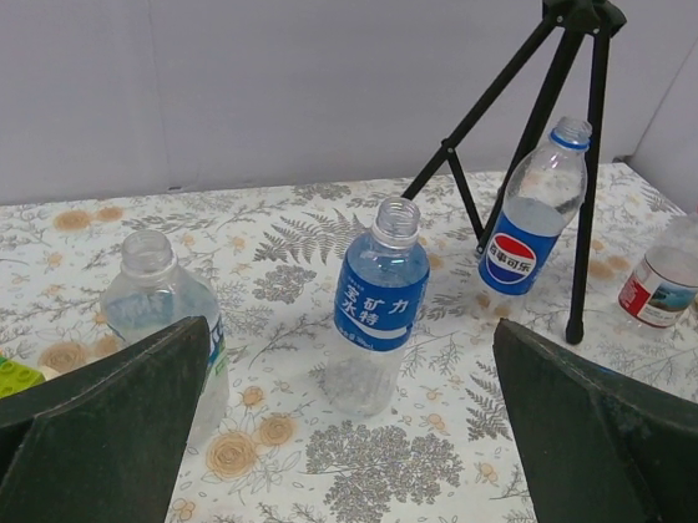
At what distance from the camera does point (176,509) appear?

About 35.7 cm.

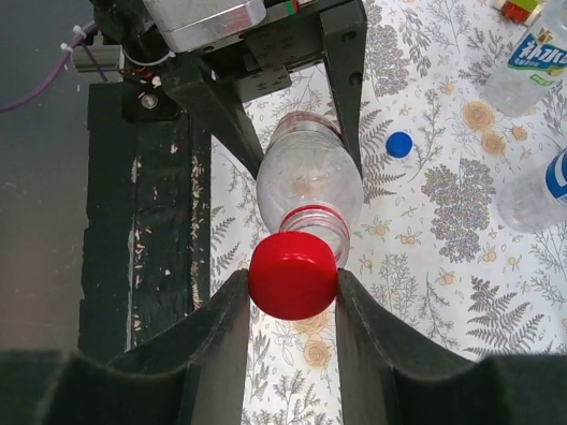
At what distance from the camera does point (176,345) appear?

About 8.1 cm.

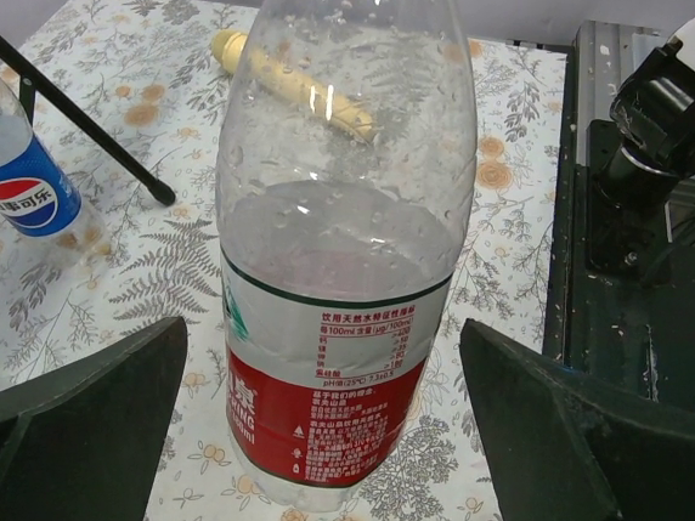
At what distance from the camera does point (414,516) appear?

About 32.8 cm.

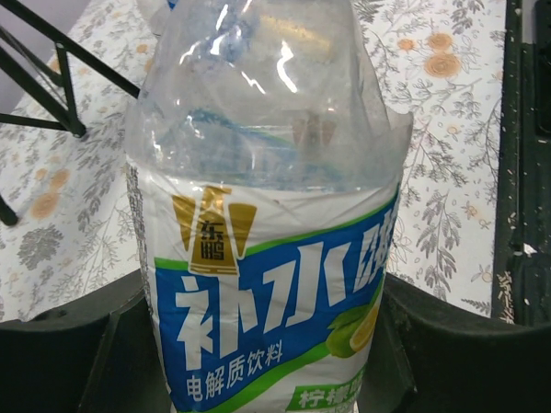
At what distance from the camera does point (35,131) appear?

About 54.3 cm.

